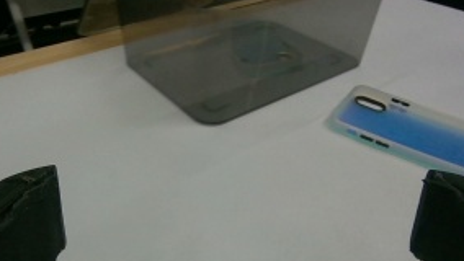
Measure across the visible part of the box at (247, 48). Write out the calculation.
Real size ~ 25.2 cm
Edges: (124, 48), (363, 48)
Apparent size = 363 - 124 = 239 px
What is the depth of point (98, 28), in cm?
44.2
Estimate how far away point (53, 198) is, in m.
0.082
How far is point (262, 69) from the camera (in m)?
0.301
